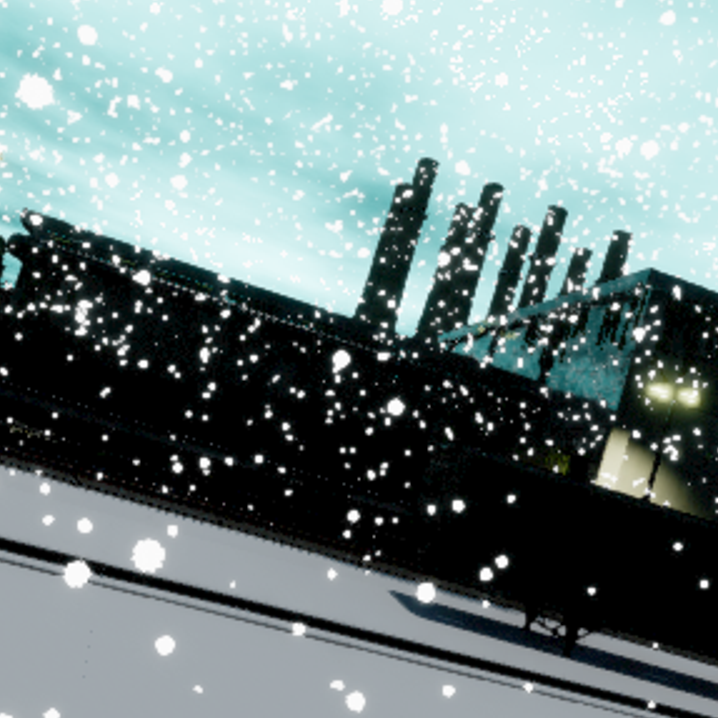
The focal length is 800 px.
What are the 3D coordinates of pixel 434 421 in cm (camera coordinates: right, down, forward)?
(356, 326, 3882)

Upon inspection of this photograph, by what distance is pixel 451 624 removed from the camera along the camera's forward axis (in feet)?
54.6

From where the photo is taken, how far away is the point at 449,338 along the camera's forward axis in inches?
2639

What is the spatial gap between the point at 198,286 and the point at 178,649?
121ft

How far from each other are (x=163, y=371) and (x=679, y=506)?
26.5m

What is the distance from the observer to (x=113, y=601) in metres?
11.1

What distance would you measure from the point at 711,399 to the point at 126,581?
35327mm

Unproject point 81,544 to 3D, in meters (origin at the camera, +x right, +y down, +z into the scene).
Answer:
(-4.71, 3.19, 13.11)

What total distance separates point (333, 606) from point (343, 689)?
4.24 m

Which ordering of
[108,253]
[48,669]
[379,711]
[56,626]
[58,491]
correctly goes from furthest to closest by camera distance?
[108,253] > [58,491] > [379,711] > [56,626] > [48,669]

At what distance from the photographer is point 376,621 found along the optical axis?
14.3 metres

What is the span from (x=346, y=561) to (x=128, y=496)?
6465mm

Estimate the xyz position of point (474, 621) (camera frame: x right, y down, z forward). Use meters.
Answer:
(2.61, 6.11, 18.00)

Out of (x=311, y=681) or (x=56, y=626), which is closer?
(x=56, y=626)

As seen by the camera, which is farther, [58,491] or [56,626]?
[58,491]

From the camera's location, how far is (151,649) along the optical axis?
9.42 meters

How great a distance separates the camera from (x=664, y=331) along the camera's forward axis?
4005cm

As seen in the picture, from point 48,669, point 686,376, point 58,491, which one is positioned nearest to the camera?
point 48,669

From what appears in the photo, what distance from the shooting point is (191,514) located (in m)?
22.3

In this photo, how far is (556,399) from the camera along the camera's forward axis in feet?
153

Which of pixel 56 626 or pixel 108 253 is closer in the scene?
pixel 56 626

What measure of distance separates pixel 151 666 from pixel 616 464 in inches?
1306

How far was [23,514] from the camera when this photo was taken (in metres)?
14.2
